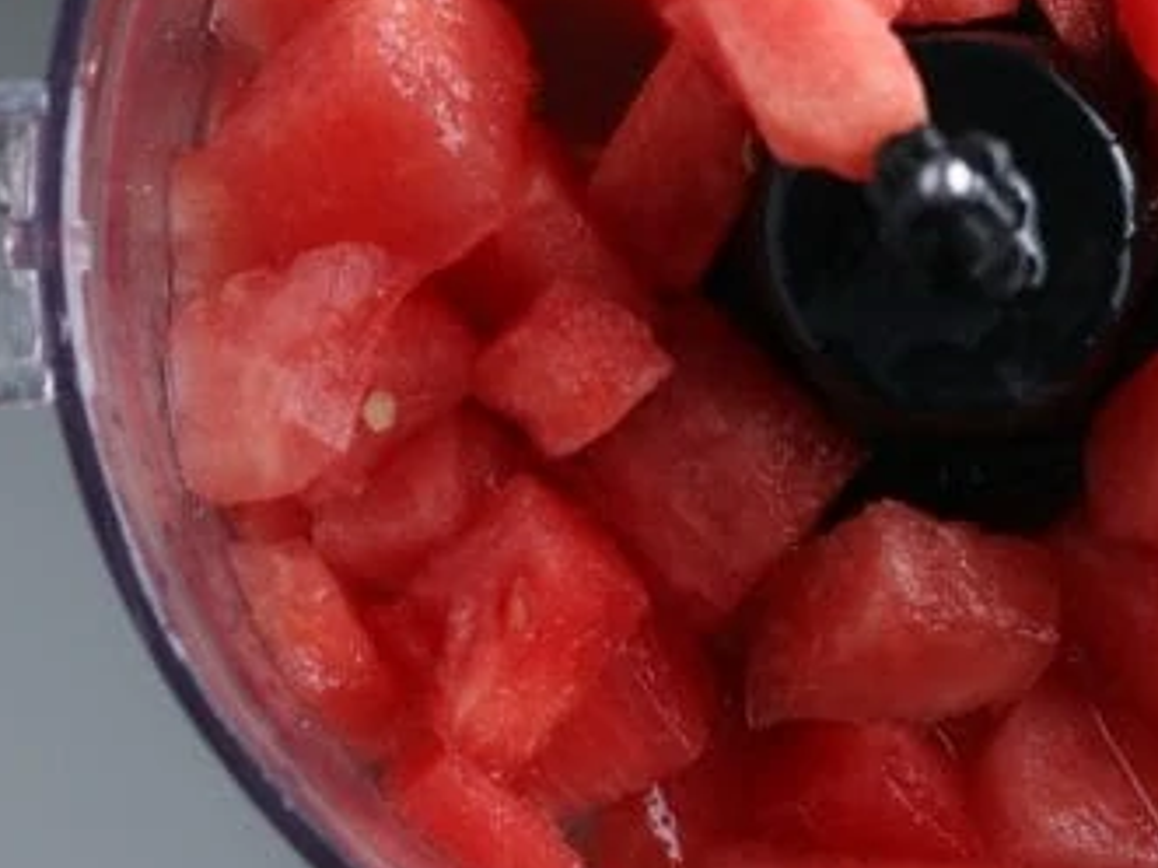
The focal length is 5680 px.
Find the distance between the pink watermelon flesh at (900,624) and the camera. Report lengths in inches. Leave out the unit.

19.5

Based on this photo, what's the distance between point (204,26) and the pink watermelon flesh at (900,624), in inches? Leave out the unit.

3.5

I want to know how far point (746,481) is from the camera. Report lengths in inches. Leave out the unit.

19.9

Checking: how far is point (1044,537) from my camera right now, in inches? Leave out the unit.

20.2

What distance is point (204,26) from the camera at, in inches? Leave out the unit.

20.9

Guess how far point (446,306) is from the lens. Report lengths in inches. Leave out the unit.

19.9

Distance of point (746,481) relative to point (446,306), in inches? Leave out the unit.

1.2

